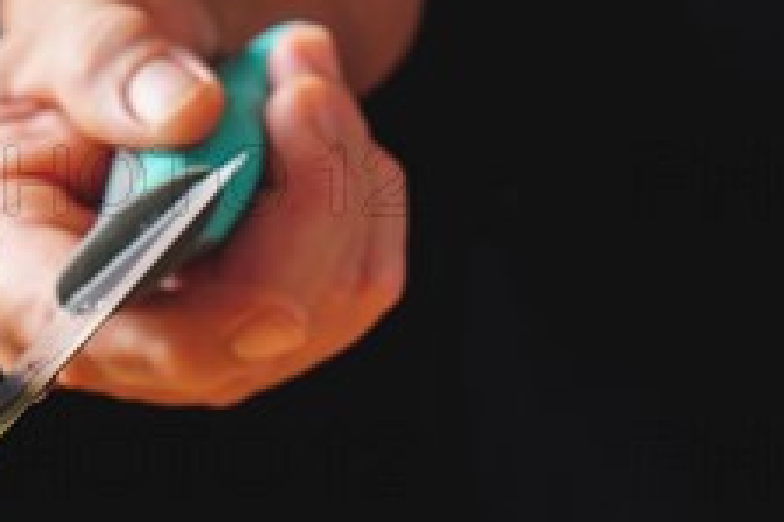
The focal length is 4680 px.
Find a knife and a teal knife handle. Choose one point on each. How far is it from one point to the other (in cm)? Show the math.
Knife: at (85, 296), depth ≈ 75.5 cm
Teal knife handle: at (208, 152), depth ≈ 86.6 cm
Difference across the image ≈ 3.7 cm
Depth difference = 86.6 − 75.5 = 11.1 cm
Straight-line distance = √(difference across the image² + depth difference²) = √(3.7² + 11.1²) = 11.7 cm
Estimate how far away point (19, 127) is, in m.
0.922
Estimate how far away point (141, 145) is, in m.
0.859
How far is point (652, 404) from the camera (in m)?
1.154
